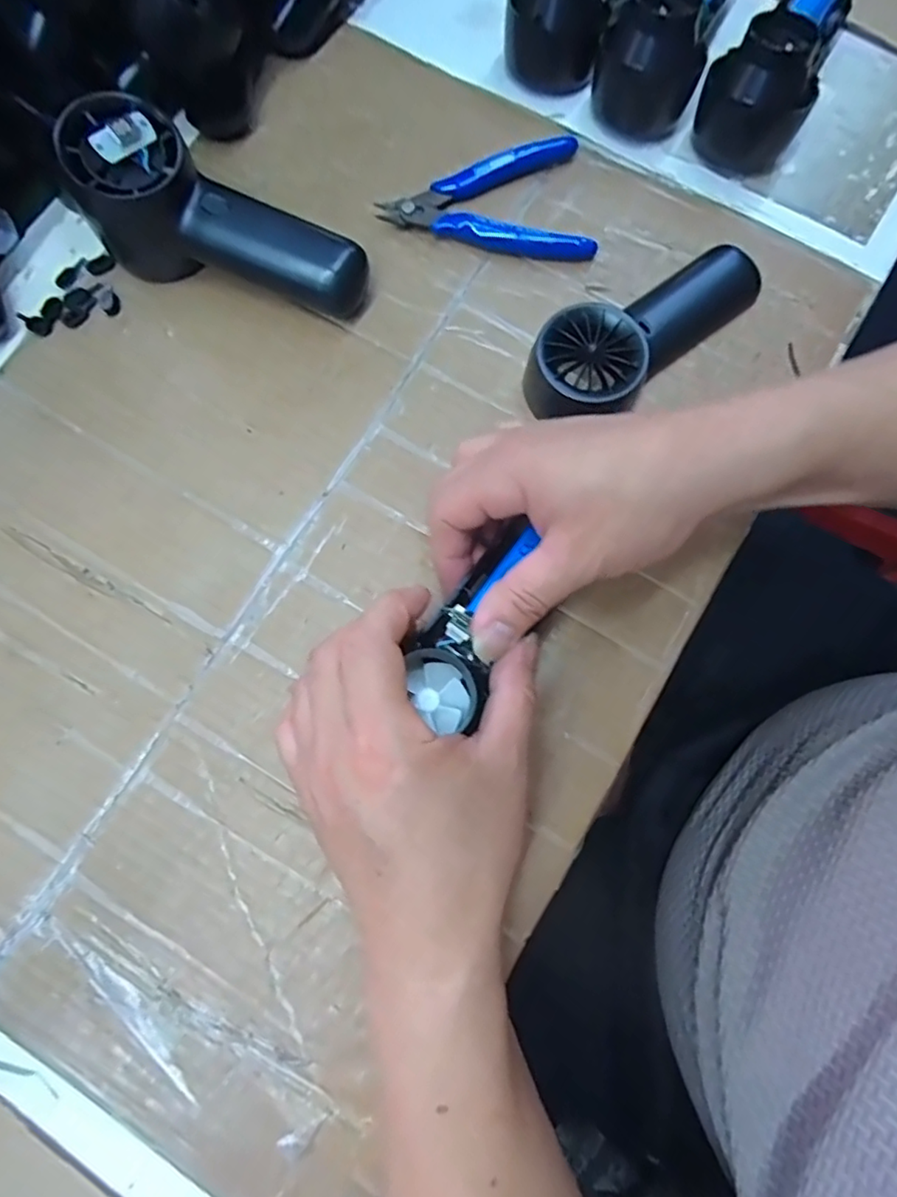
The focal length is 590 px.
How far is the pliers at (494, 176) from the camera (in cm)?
34.1
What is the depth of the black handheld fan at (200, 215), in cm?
31.3
